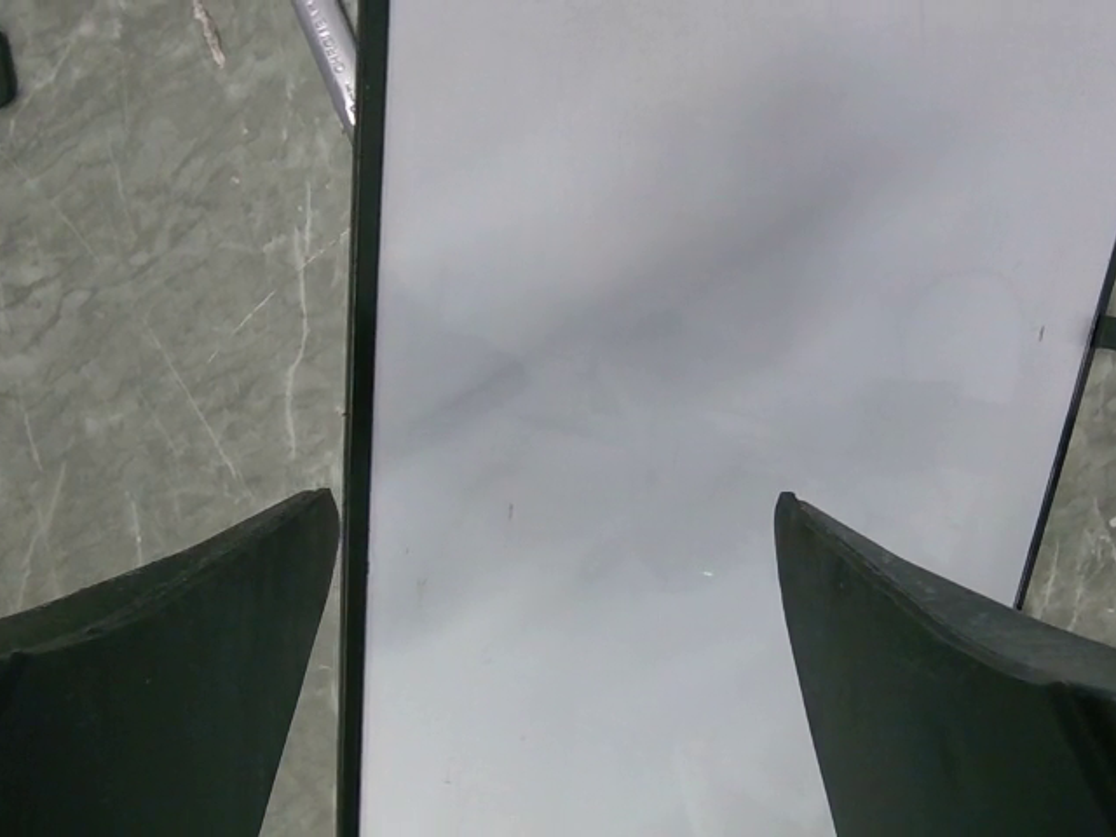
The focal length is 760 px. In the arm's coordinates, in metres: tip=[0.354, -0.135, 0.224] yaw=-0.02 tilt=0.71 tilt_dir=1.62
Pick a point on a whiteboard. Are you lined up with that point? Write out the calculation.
Whiteboard: at (743, 243)
Spot straight below the gripper: (575, 456)
Offset right in the picture ≈ 0.044 m
Offset up in the picture ≈ 0.056 m
Picture right, in the arm's axes = (cos(yaw), sin(yaw)) = (cos(-0.02), sin(-0.02)) = (1.000, -0.020)
Picture up, in the arm's axes = (-sin(yaw), cos(yaw)) = (0.020, 1.000)
Move = offset right × picture right + offset up × picture up = 0.044 × (1.000, -0.020) + 0.056 × (0.020, 1.000) = (0.045, 0.055) m
New position = tip + move = (0.354, -0.135) + (0.045, 0.055) = (0.399, -0.080) m
Distance to move = √(0.045² + 0.055²) = 0.071 m
Lined up (within 0.02 m)? 0.071 ≥ 0.02, so no
